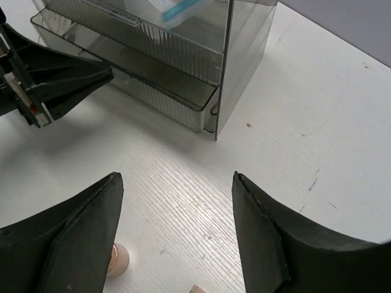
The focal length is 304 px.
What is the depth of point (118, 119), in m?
0.421
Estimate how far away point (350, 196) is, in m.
0.368
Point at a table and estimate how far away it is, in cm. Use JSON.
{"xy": [176, 181], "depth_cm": 38.2}
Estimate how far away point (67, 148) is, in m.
0.404
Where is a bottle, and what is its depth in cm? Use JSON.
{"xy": [118, 261], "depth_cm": 30.1}
